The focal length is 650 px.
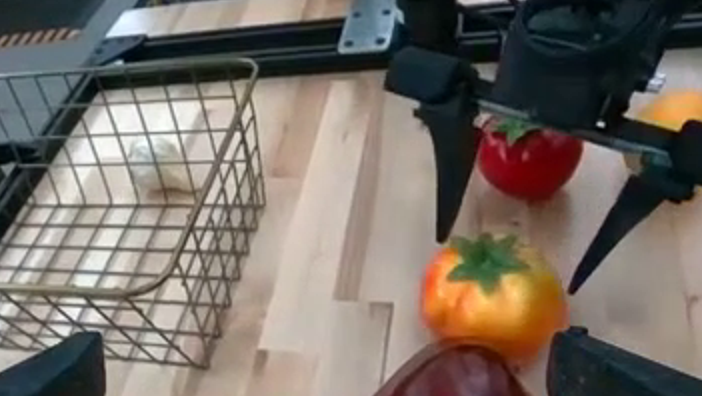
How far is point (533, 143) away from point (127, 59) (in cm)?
47.4

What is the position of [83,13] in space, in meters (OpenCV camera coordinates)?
(-1.241, -0.858, 2.928)

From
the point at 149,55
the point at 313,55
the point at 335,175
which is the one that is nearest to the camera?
the point at 335,175

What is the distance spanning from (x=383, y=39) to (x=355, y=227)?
0.751 feet

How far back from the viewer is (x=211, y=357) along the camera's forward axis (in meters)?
0.430

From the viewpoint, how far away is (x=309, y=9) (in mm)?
739

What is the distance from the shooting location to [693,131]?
31.8 centimetres

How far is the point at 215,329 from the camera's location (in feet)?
1.462

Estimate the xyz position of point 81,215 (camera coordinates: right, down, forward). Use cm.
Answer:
(-24.3, 1.5, 56.0)

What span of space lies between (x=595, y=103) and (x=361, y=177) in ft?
0.856

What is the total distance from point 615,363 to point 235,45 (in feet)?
2.155

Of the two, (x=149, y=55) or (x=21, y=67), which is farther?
(x=21, y=67)

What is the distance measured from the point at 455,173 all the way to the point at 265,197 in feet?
0.687

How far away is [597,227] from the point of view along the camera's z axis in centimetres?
46.8

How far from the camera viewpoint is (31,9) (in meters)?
3.070

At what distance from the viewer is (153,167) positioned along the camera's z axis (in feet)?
1.874

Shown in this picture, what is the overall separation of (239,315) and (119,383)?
9.6 centimetres

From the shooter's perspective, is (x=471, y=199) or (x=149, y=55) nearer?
(x=471, y=199)

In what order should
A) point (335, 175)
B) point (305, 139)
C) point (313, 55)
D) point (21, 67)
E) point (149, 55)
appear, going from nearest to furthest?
point (335, 175), point (305, 139), point (313, 55), point (149, 55), point (21, 67)

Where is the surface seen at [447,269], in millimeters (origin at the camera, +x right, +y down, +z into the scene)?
(54, 42, 383)

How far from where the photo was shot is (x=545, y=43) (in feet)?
0.987

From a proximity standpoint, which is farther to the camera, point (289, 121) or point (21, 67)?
point (21, 67)

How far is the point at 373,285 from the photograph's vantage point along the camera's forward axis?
45.7 centimetres
